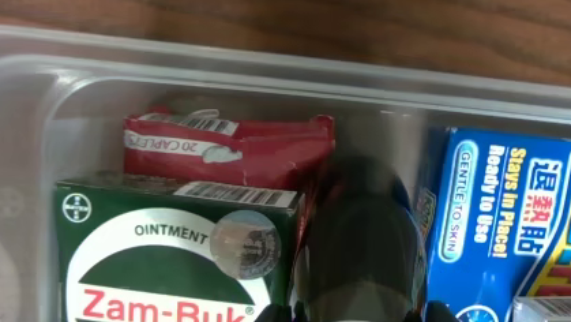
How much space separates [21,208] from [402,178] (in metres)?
0.15

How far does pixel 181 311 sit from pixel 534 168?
127 mm

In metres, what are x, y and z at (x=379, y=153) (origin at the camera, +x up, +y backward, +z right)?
(0.003, -0.168, 0.037)

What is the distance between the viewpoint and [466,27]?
0.586 ft

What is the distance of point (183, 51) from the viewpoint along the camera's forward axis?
0.583 ft

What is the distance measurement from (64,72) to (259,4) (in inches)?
2.99

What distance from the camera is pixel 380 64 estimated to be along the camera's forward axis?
0.591 feet

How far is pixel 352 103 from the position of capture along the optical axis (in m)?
0.17

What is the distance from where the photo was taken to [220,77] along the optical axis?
170 millimetres

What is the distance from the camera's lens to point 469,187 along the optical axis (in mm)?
153

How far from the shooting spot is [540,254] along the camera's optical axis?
0.16 metres

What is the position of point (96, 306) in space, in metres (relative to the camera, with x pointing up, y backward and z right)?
(-0.038, -0.120, -0.048)

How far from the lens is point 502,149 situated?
0.494 ft

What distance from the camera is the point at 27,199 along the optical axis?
0.19m

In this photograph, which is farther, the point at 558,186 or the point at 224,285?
the point at 558,186

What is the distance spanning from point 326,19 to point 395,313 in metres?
0.13

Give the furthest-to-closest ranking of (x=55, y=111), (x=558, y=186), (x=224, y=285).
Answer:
(x=55, y=111) → (x=558, y=186) → (x=224, y=285)

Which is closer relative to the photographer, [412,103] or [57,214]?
[57,214]

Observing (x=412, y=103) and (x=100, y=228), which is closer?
(x=100, y=228)

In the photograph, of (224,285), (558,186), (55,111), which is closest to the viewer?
(224,285)

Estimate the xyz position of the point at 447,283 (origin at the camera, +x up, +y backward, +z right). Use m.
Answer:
(-0.045, -0.157, 0.060)

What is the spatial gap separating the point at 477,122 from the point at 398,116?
0.101 ft

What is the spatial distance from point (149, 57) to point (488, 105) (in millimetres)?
136
